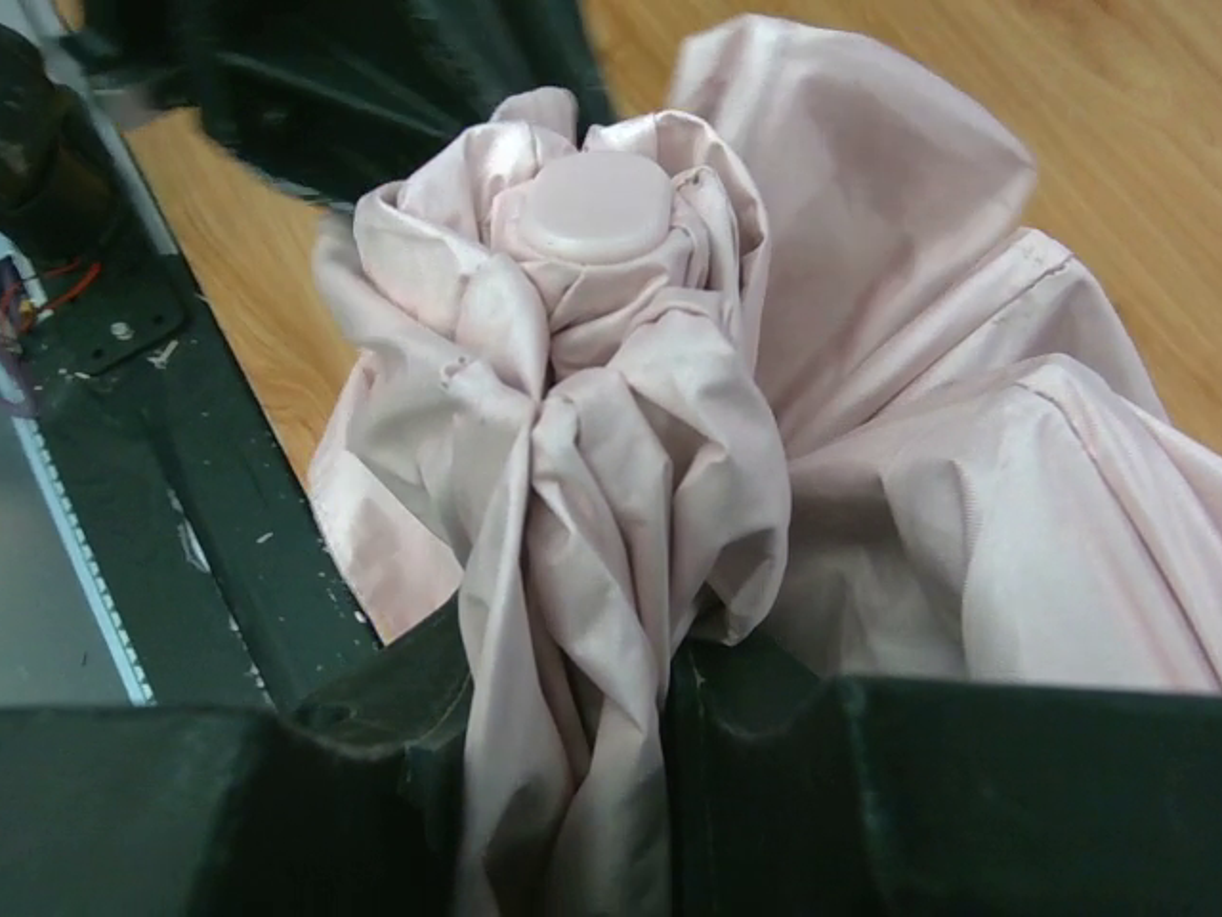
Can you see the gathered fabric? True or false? true
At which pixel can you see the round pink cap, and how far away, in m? x=596, y=205, 0.086m
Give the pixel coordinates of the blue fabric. I can't see the blue fabric here.
